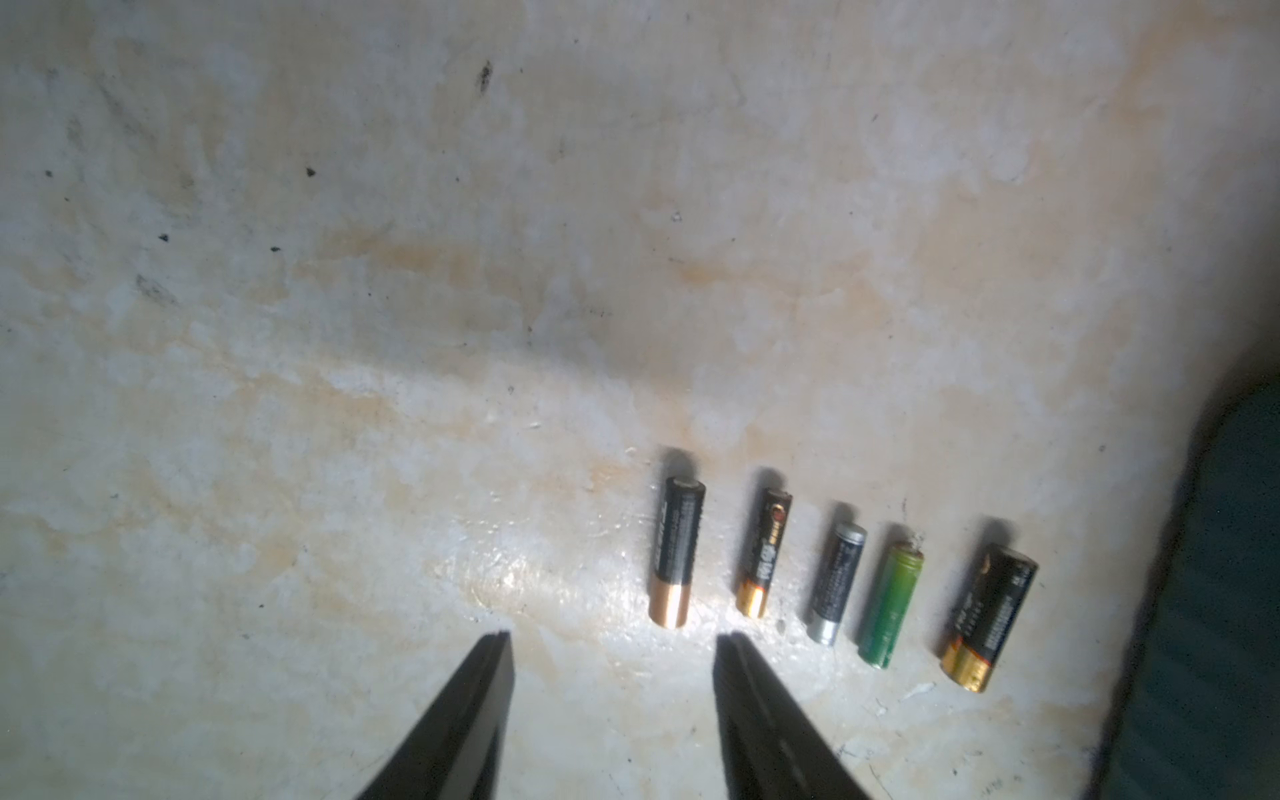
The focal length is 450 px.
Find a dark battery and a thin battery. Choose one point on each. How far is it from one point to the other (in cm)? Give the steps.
Dark battery: at (1007, 573), depth ≈ 15.3 cm
Thin battery: at (833, 585), depth ≈ 15.8 cm
Difference in the image plane ≈ 5.8 cm
Depth difference = 15.8 - 15.3 = 0.5 cm
Total distance = sqrt(difference in the image plane^2 + depth difference^2) = sqrt(5.8^2 + 0.5^2) = 5.8 cm
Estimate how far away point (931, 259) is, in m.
0.148
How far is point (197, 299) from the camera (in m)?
0.150
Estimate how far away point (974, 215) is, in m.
0.145
